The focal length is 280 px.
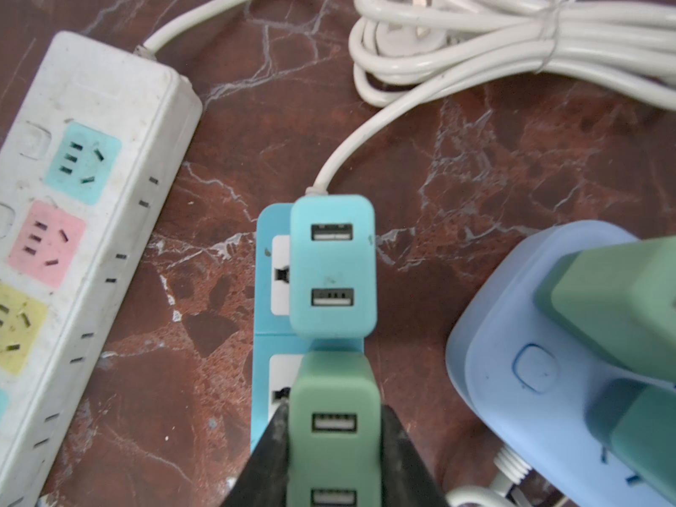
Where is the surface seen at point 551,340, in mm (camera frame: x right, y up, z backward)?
(89, -34, -121)

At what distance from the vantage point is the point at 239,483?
0.063 m

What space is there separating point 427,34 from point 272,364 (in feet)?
0.538

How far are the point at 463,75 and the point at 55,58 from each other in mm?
215

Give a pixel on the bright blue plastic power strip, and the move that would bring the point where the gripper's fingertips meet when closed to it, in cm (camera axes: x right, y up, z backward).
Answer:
(266,271), offset (-2.8, 4.3, -3.1)

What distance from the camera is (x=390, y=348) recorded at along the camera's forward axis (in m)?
0.154

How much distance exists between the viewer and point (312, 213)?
8.5 cm

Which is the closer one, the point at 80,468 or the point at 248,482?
the point at 248,482

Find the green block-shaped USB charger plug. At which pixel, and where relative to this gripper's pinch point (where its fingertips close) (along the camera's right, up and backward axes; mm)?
(333,395), offset (2, 16, 18)

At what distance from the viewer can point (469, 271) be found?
0.511 feet

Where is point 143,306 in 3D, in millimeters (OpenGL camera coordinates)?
(-114, -29, -165)

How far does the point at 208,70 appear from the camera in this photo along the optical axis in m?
0.180

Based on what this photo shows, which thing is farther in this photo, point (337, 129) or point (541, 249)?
point (337, 129)

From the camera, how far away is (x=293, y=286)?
0.275 ft

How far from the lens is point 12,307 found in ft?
0.451

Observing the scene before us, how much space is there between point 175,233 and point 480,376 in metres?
0.175

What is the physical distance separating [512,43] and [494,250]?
0.310 feet

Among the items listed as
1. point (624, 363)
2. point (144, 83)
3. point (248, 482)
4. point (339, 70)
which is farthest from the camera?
point (339, 70)

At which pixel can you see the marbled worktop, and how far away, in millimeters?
(506, 153), 161 millimeters

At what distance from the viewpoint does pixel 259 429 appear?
0.120 m
